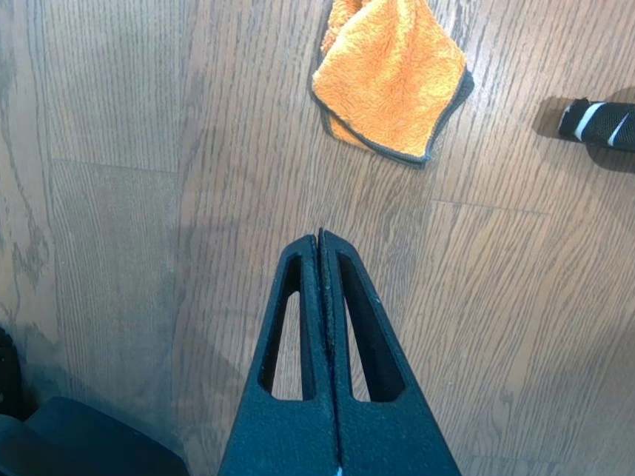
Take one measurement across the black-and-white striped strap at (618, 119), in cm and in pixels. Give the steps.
True size: about 3.3 cm
Edges: (615, 147), (620, 103)
Size in the image = sqrt((620 - 615)^2 + (147 - 103)^2) = 44 px
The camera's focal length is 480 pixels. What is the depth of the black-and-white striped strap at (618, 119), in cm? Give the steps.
Depth = focal length * true size / size in the image = 480 * 3.3 / 44 = 36.0 cm
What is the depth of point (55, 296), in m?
0.517
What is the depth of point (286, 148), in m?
0.453
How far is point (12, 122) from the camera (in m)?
0.453
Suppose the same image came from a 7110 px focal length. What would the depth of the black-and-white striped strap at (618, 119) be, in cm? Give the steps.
Depth = focal length * true size / size in the image = 7110 * 3.3 / 44 = 533.2 cm
